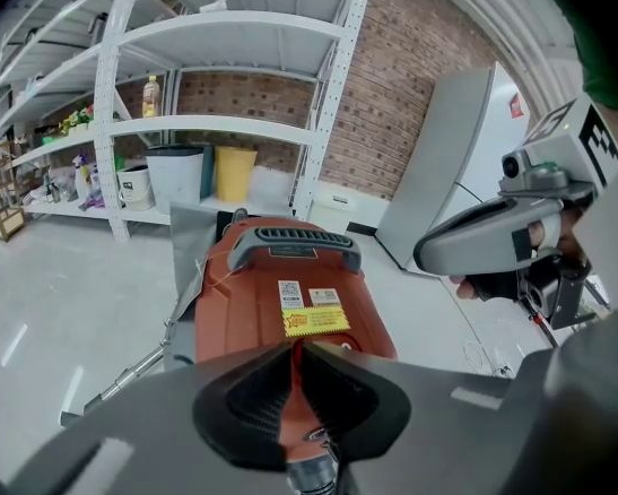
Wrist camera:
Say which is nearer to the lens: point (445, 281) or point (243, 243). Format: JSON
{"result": "point (243, 243)"}
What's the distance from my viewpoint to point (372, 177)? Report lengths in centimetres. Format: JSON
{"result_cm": 130.7}
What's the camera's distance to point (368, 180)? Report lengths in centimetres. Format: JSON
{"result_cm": 131.4}
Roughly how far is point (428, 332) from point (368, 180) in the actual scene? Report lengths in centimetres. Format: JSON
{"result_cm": 114.2}
